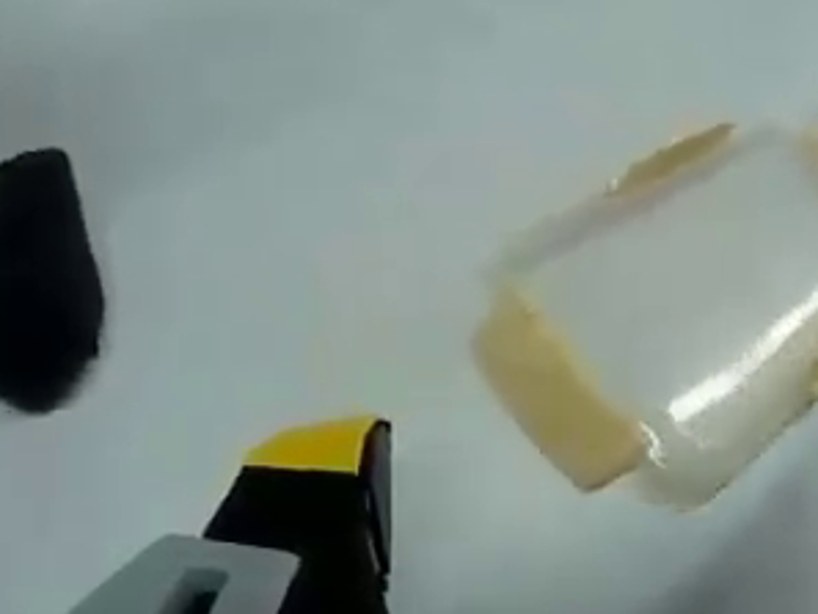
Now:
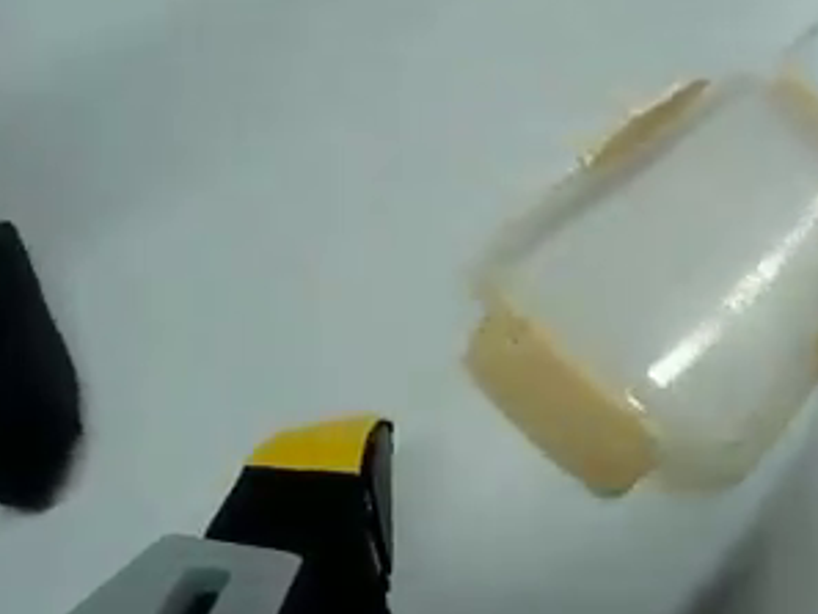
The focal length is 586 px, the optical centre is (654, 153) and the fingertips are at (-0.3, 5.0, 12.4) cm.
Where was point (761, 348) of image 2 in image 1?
[756, 375]
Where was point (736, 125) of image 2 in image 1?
[758, 172]
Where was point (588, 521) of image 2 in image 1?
[571, 516]
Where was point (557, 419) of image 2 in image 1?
[552, 415]
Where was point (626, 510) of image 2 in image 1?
[607, 512]
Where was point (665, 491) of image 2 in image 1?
[645, 500]
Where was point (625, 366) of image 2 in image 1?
[624, 377]
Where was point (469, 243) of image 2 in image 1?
[486, 247]
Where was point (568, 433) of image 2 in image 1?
[561, 429]
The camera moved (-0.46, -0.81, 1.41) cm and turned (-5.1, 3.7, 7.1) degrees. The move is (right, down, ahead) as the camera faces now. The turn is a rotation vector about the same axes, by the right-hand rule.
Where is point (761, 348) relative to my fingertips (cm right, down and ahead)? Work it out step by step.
Same point in image 1: (756, 375)
Lens distortion: too large to triangulate
Depth by eye ≈ 18.6 cm
Right of the camera ≈ 3.6 cm
Down from the camera ≈ 6.5 cm
From the fingertips = (right, down, depth) - fingertips = (3.6, 6.5, 18.6) - (-0.3, 5.0, 12.4) = (3.9, 1.5, 6.2) cm
Between the fingers? no
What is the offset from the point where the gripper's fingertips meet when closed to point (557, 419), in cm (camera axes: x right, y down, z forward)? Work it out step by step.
Same point in image 1: (552, 415)
Lens distortion: large, but it has little effect on this depth
With the camera's turn undone = (552, 415) rotated by (5.1, -3.7, -7.1) degrees = (546, 370)
Disparity in y = 370 - 419 = -49 px
Pixels from centre = 370 - 153 = 217 px
Depth = (focal length * move down - pixels from centre * move ahead) / disparity = (586 * (-0.81) - 217 * 1.41) / (-49) = (-474.66 - 305.97) / (-49) = -780.63 / (-49) = 15.9 cm
Right of the camera ≈ -2.9 cm
Down from the camera ≈ 7.9 cm
From the fingertips = (right, down, depth) - fingertips = (-2.9, 7.9, 15.9) - (-0.3, 5.0, 12.4) = (-2.6, 2.9, 3.5) cm
Between the fingers? no
